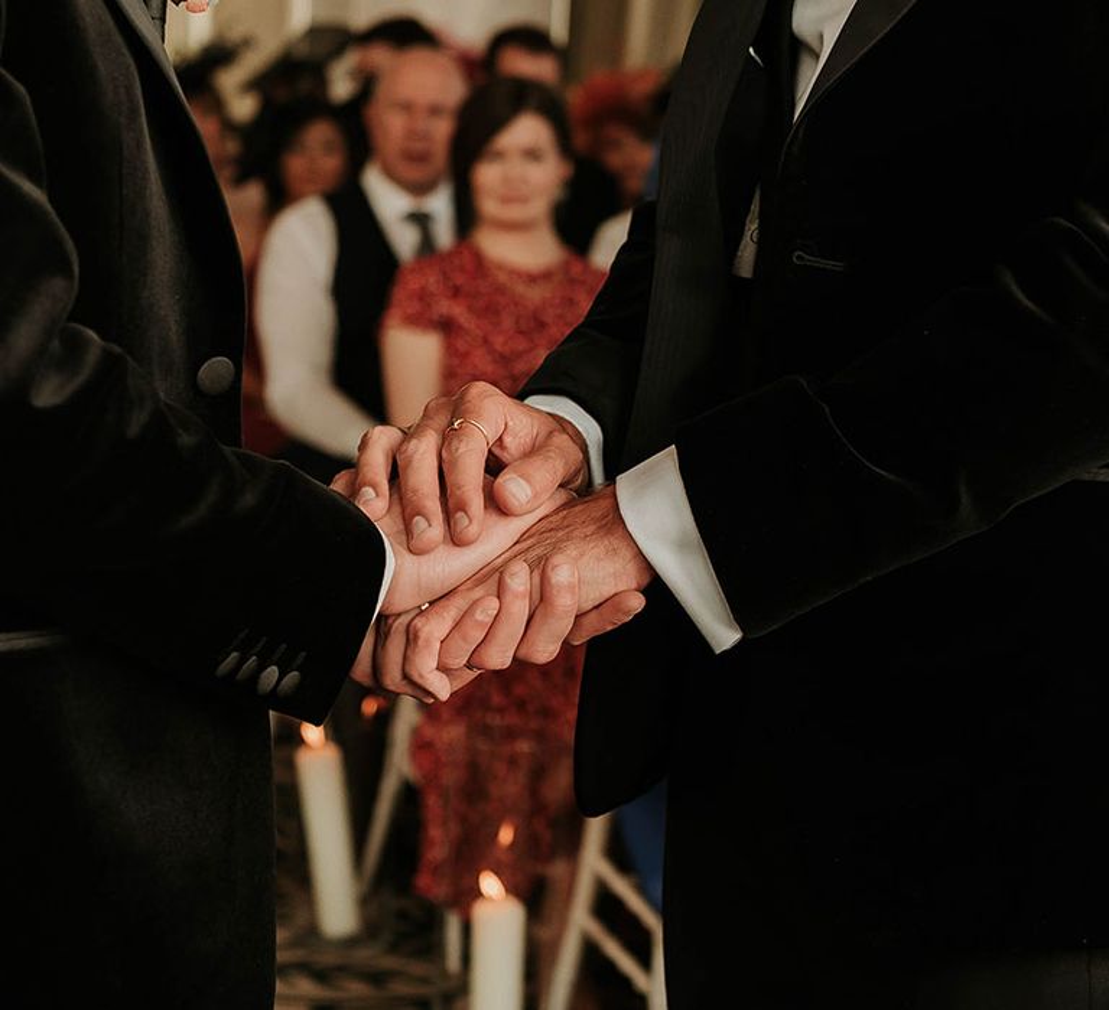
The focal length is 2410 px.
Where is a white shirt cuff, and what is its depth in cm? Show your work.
Location: (676, 544)
Edges: (638, 465), (725, 650)
Span in pixels = √((725 - 638)² + (650 - 465)²) = 204 px
True span ≈ 12.7 cm
Depth = focal length · true span / span in pixels = 2410 · 12.7 / 204 = 150.0 cm
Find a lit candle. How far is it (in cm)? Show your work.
Location: (328, 833)
Edges: (314, 726), (340, 937)
Span in pixels = √((340 - 314)² + (937 - 726)²) = 213 px
True span ≈ 22.7 cm
Depth = focal length · true span / span in pixels = 2410 · 22.7 / 213 = 256.8 cm
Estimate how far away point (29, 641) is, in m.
1.379
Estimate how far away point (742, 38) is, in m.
1.585
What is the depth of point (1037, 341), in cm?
141.4
